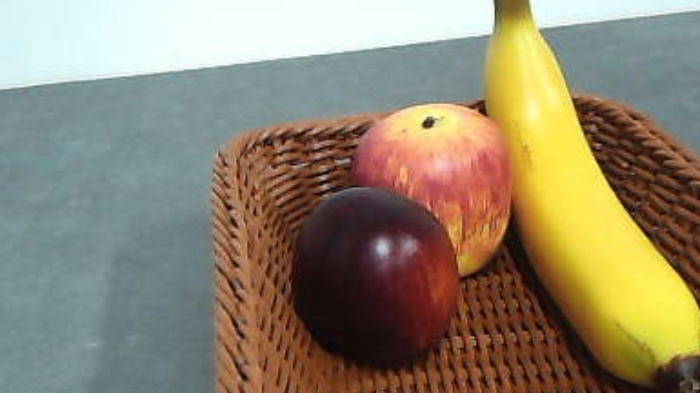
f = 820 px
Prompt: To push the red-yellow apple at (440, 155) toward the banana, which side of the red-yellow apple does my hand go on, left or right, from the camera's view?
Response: left

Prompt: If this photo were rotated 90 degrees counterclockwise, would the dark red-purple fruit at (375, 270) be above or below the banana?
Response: below

